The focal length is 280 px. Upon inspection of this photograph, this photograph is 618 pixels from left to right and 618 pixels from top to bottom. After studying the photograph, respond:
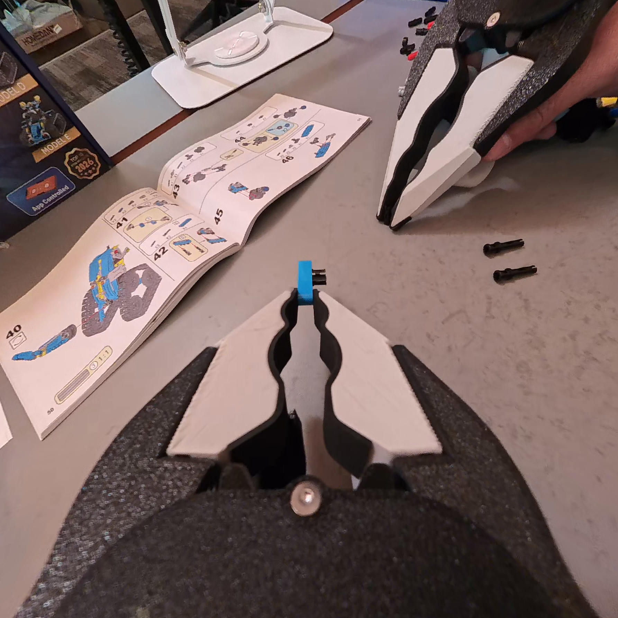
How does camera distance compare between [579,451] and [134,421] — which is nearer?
[134,421]

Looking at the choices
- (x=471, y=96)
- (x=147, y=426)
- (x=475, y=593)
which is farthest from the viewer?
(x=471, y=96)

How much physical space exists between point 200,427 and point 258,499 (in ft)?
0.083

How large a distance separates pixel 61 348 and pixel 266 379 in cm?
21.3

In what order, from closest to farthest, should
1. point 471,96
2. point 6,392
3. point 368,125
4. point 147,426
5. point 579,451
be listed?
point 147,426 → point 579,451 → point 471,96 → point 6,392 → point 368,125

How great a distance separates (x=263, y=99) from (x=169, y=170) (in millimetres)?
151

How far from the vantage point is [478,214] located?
0.670 ft

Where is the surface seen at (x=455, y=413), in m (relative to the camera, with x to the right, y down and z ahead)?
(0.038, 0.027, 0.071)

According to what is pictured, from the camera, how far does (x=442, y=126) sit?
8.16 inches

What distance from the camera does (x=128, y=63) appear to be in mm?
1320

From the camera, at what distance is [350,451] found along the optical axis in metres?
0.071

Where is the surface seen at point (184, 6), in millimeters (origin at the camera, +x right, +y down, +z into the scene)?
(-1070, -2588, 2479)

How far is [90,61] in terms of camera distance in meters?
2.385

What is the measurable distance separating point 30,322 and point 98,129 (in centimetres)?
27.9

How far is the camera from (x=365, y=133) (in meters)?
0.270

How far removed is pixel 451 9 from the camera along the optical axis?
172 mm

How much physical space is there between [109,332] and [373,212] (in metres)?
0.218

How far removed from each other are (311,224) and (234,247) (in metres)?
0.064

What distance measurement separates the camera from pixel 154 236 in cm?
22.7

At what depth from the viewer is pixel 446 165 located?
0.555 ft

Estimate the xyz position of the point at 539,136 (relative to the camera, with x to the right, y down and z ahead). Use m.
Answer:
(0.167, -0.124, 0.205)

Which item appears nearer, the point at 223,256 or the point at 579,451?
the point at 579,451

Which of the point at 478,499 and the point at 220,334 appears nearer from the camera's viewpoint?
the point at 478,499
